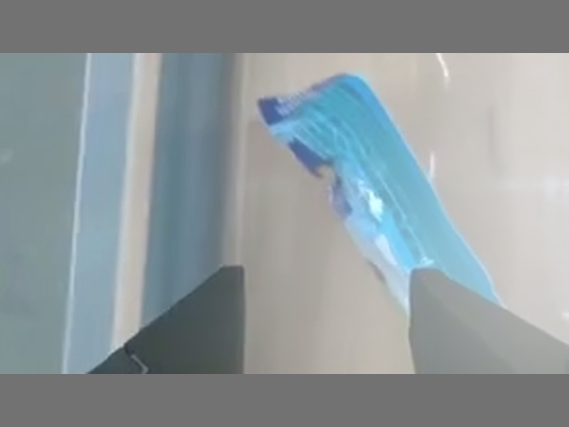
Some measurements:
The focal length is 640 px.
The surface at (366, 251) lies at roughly 18.7 centimetres from the camera.
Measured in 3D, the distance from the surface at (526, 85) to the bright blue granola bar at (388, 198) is 6.4 centimetres.
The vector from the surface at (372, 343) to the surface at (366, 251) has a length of 3.4 centimetres.
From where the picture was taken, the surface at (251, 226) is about 21.6 centimetres away.
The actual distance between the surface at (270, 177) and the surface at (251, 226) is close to 1.8 centimetres.
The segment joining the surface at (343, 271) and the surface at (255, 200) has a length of 3.8 centimetres.
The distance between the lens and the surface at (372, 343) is 20.3 centimetres.
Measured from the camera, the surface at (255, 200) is 21.6 centimetres away.
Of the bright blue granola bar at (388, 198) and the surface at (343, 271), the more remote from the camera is the surface at (343, 271).
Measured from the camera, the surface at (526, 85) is 19.7 centimetres away.
